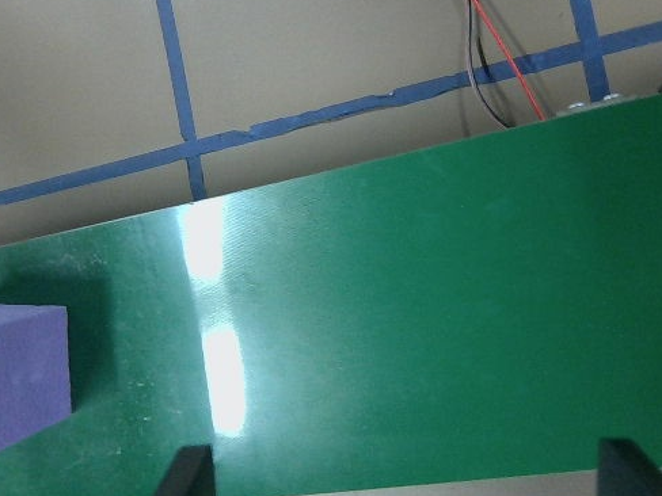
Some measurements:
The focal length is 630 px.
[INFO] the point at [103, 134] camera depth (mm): 419
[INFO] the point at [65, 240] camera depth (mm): 339
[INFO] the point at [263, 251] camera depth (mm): 304
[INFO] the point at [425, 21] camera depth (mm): 349
